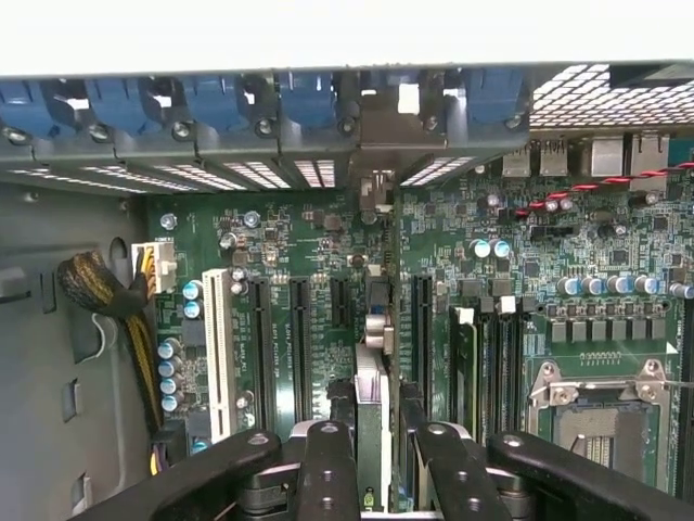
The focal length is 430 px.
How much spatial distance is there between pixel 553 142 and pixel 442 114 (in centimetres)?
11.9

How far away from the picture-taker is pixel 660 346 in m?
0.223

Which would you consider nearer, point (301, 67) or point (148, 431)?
point (301, 67)

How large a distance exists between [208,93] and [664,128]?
189 mm

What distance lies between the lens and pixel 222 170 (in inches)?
5.32

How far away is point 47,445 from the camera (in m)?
0.148

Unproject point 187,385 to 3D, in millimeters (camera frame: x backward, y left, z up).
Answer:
(-220, 82, -62)

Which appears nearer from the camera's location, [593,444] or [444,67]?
[444,67]

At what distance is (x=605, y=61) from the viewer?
0.065m

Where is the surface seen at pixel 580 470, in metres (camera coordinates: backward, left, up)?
(-0.087, -0.048, -0.042)

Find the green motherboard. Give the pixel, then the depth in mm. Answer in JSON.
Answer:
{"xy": [313, 251], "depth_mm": 216}

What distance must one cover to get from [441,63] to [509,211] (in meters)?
0.160

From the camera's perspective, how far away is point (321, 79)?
0.088 metres

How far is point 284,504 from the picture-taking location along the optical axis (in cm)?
9.5

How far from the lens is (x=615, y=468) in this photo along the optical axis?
0.744 ft

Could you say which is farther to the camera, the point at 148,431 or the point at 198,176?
the point at 148,431

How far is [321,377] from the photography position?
8.72 inches

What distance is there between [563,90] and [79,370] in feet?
0.651

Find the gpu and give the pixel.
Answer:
[371,375]
